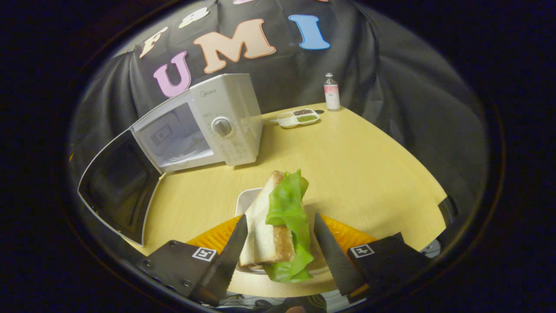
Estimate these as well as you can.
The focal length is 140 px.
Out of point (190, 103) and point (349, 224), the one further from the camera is point (190, 103).
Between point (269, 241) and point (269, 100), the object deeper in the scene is point (269, 100).
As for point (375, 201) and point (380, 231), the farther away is point (375, 201).
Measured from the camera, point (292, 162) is 321 mm away.
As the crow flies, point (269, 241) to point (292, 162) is 239 mm.
